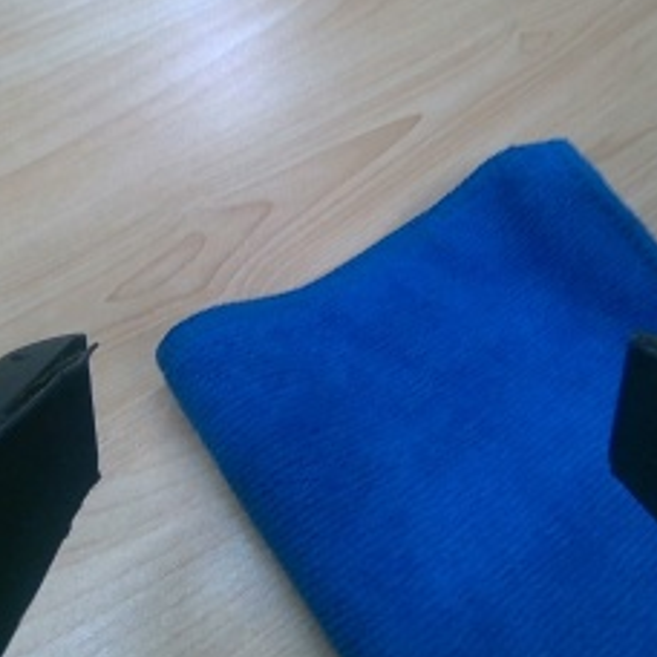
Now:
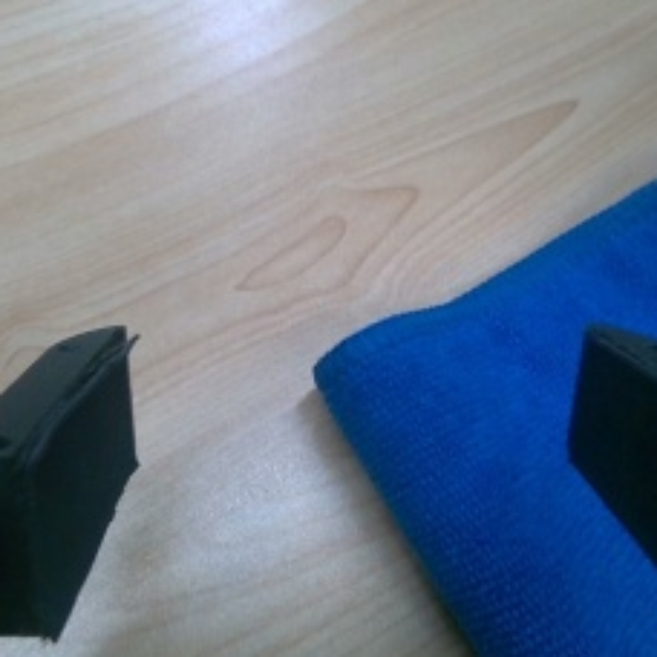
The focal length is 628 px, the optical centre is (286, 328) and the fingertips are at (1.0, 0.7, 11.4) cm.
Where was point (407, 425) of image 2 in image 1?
[219, 393]
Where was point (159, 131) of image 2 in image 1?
[47, 173]
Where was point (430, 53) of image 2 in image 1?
[290, 85]
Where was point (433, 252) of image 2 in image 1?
[282, 254]
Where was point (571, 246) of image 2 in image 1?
[401, 238]
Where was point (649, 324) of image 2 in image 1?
[466, 299]
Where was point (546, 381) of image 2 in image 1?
[369, 354]
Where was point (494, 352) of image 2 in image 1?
[320, 332]
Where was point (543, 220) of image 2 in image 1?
[382, 220]
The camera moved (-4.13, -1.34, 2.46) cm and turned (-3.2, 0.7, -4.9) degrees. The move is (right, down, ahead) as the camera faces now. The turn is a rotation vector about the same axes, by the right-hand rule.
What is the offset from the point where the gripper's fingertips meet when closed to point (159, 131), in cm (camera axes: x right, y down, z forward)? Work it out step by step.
In image 1: (47, 173)
Lens distortion: small
Without the rotation = (47, 173) rotated by (3.2, -0.7, 4.9) degrees = (50, 114)
Parallax in x = 50 - 159 = -109 px
Pixels from centre = 50 - 286 = -236 px
Depth = (focal length * move right - pixels from centre * move ahead) / parallax = (628 * (-4.13) - (-236) * 2.46) / (-109) = (-2593.64 - (-580.56)) / (-109) = -2013.08 / (-109) = 18.5 cm
Right of the camera = (x - centre x) * depth / focal length = (159 - 286) * 18.5 / 628 = -3.7 cm
Down from the camera = (y - centre y) * depth / focal length = (131 - 328) * 18.5 / 628 = -5.8 cm
Offset = (right, down, depth) - fingertips = (-3.7, -5.8, 18.5) - (1.0, 0.7, 11.4) = (-4.7, -6.5, 7.1) cm
Would the fingertips close on that exact spot? no
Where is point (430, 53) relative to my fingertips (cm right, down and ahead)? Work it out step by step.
In image 1: (290, 85)
Lens distortion: small
Without the rotation = (290, 85) rotated by (3.2, -0.7, 4.9) degrees = (305, 45)
Parallax in x = 305 - 430 = -125 px
Pixels from centre = 305 - 286 = 19 px
Depth = (focal length * move right - pixels from centre * move ahead) / parallax = (628 * (-4.13) - 19 * 2.46) / (-125) = (-2593.64 - 46.74) / (-125) = -2640.38 / (-125) = 21.1 cm
Right of the camera = (x - centre x) * depth / focal length = (430 - 286) * 21.1 / 628 = 4.8 cm
Down from the camera = (y - centre y) * depth / focal length = (53 - 328) * 21.1 / 628 = -9.2 cm
Offset = (right, down, depth) - fingertips = (4.8, -9.2, 21.1) - (1.0, 0.7, 11.4) = (3.8, -9.9, 9.7) cm
Would the fingertips close on that exact spot? no
